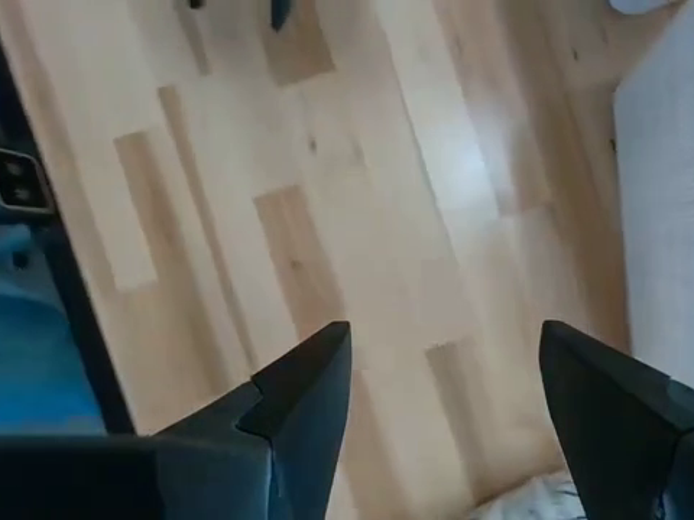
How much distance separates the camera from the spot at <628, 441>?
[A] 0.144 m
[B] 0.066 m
B
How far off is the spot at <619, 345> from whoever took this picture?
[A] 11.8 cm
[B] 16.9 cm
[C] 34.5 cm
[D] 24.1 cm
C
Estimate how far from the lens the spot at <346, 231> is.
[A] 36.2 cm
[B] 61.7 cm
A
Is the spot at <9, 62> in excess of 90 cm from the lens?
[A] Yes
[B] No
B
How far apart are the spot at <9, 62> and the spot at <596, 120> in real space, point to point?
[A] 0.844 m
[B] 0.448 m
B
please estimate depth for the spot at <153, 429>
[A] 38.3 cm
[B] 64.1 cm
A
